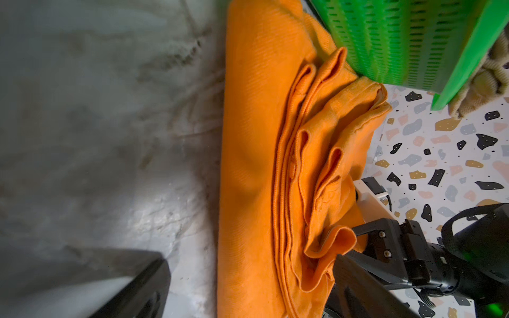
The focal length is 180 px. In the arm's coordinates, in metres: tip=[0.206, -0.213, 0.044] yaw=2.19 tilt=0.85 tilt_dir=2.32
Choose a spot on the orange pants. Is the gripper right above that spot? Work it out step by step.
Orange pants: at (253, 137)
Going straight down, the gripper lands at: (242, 254)
Error right in the image ≈ 0.015 m
Error up in the image ≈ 0.058 m
Image right, in the arm's axes = (cos(yaw), sin(yaw)) = (cos(2.19), sin(2.19)) = (-0.580, 0.814)
Image up, in the arm's axes = (-sin(yaw), cos(yaw)) = (-0.814, -0.580)
Move = error right * image right + error up * image up = 0.015 * (-0.580, 0.814) + 0.058 * (-0.814, -0.580) = (-0.056, -0.021) m
Goal = tip + move = (0.206, -0.213) + (-0.056, -0.021) = (0.150, -0.234) m
Length of the move = sqrt((-0.056)^2 + (-0.021)^2) = 0.060 m
Lined up (within 0.02 m)? 0.060 >= 0.02, so no
